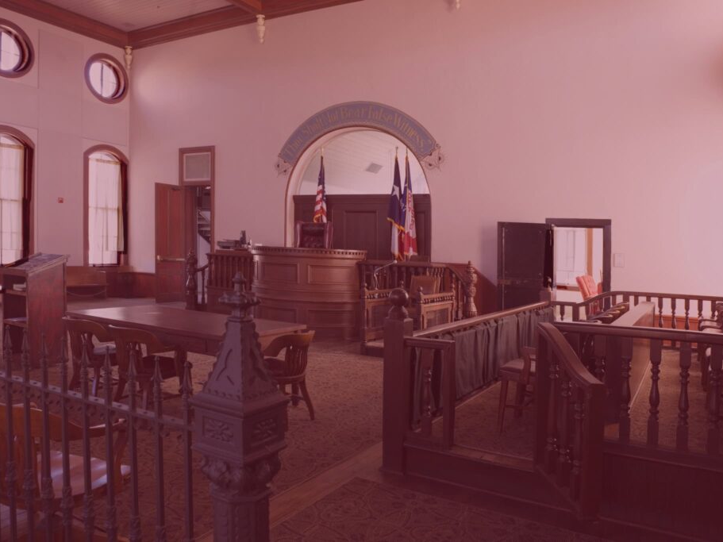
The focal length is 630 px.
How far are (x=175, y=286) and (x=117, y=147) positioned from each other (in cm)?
346

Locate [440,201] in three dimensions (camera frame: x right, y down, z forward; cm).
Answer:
(128, -114, 1020)

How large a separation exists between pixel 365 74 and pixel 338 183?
3848 millimetres

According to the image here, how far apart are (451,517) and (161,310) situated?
3654 mm

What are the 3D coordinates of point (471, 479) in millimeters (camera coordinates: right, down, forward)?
(597, 1138, 3403)

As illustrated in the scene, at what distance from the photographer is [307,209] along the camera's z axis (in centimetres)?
1204

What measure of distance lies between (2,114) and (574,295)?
11.5m

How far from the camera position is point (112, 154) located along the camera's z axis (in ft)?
44.9

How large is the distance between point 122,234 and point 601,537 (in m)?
13.0

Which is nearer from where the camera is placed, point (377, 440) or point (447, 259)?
point (377, 440)

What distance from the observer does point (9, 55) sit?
38.9ft

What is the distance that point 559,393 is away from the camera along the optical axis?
3168mm

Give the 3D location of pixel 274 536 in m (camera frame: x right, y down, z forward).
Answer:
(-0.40, 1.21, 2.85)

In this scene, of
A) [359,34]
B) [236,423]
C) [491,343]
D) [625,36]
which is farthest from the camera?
[359,34]

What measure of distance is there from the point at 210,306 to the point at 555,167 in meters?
5.82

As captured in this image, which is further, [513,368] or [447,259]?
[447,259]

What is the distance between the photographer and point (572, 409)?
10.3 feet

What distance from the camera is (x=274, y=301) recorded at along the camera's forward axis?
8.67 metres

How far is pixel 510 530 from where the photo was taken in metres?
2.95

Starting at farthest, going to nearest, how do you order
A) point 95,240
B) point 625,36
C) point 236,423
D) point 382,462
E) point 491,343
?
point 95,240 > point 625,36 > point 491,343 > point 382,462 > point 236,423

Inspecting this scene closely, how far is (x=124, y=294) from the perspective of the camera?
45.1 feet

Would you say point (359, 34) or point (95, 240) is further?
point (95, 240)

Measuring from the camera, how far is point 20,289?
626 cm
